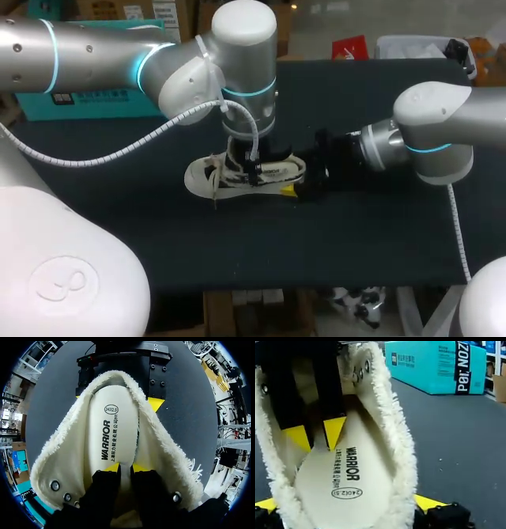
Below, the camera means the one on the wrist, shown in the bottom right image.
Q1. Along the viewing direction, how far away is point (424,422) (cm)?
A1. 25.2 cm.

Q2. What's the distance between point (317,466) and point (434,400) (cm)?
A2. 31.8 cm.

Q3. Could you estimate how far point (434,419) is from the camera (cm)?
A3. 26.4 cm.

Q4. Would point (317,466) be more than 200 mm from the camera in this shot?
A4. No.

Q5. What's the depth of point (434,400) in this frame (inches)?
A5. 14.3 in.

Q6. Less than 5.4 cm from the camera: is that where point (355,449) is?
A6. No.

